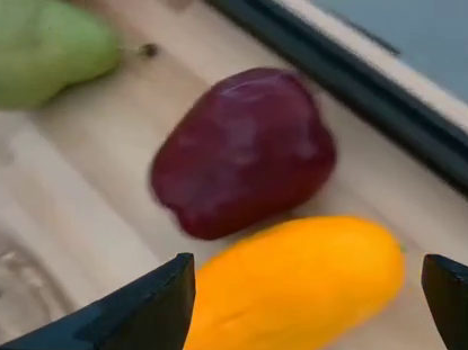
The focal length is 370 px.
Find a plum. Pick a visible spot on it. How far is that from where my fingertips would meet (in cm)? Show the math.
Where the fingertips would meet: at (316, 266), depth: about 10.9 cm
Plum: at (244, 152), depth: about 14.2 cm
Forward = object depth - fingertip depth = 14.2 - 10.9 = 3.3 cm
Right of the fingertips: about -2.5 cm
Down from the fingertips: about -3.8 cm
Straight-line distance = sqrt(forward^2 + right^2 + down^2) = sqrt(3.3^2 + (-2.5)^2 + (-3.8)^2) = 5.6 cm
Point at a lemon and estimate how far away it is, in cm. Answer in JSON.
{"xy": [289, 294], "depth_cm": 13.3}
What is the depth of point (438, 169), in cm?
18.5
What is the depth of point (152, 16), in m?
0.239
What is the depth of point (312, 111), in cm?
14.9
